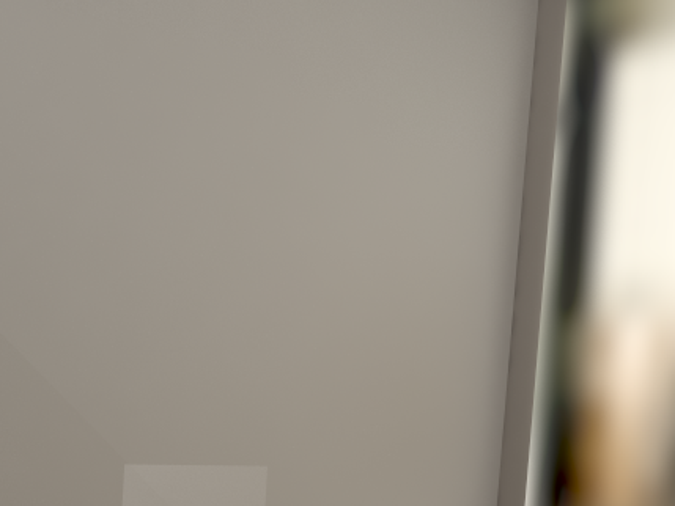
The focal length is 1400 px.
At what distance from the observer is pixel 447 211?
447cm

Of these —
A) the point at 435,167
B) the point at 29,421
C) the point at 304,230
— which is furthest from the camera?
the point at 435,167

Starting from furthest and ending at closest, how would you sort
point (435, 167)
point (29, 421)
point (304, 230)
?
point (435, 167) > point (304, 230) > point (29, 421)

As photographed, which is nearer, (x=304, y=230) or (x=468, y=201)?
(x=304, y=230)

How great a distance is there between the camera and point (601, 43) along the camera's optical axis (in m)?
4.40

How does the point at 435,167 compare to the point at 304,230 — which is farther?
the point at 435,167

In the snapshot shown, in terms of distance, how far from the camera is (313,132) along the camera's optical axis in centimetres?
420

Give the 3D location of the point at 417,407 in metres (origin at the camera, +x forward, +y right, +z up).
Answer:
(4.39, 0.25, -0.49)

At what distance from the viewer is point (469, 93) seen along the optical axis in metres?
4.53

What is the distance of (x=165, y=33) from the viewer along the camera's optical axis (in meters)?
3.94

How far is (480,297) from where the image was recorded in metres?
4.54

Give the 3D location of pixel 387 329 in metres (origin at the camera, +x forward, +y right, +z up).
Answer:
(4.33, 0.15, -0.24)

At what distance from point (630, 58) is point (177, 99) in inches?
53.4

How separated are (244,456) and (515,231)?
1.22 meters

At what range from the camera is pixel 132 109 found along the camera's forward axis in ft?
12.7

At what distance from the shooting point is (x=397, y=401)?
4.34 meters

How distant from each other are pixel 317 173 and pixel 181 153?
455 mm

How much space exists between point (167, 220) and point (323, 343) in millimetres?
630

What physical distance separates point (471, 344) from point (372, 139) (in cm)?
74

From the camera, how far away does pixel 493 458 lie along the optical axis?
455cm

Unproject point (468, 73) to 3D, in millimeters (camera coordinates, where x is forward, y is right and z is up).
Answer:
(4529, 405, 561)

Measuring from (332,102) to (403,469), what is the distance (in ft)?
3.76

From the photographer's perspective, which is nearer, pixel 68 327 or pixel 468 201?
pixel 68 327
